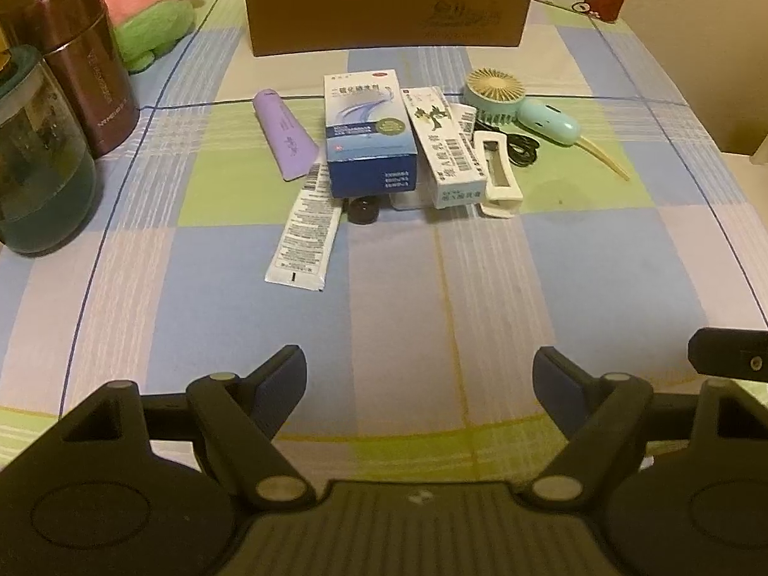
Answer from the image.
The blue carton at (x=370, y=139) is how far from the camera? About 0.341 meters.
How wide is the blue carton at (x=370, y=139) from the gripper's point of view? Approximately 0.065 meters.
